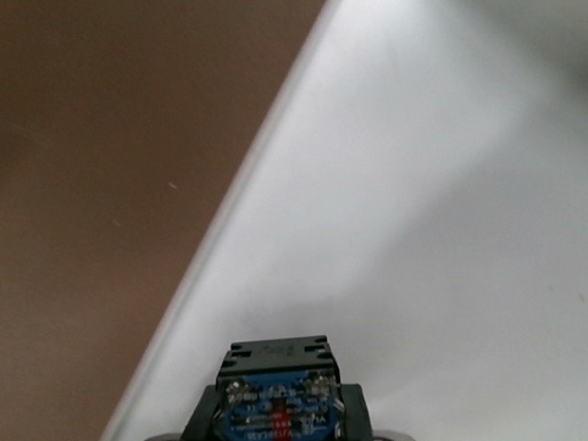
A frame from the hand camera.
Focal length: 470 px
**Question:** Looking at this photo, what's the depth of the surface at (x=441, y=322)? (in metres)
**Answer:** approximately 0.177 metres

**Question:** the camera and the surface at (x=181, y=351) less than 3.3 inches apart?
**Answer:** no

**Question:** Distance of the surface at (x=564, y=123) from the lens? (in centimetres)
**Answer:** approximately 17.0 centimetres

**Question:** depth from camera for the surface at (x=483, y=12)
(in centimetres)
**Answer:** approximately 16.7 centimetres

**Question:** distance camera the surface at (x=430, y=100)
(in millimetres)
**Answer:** approximately 171 millimetres

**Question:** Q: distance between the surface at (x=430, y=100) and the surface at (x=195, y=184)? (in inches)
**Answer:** approximately 5.0 inches

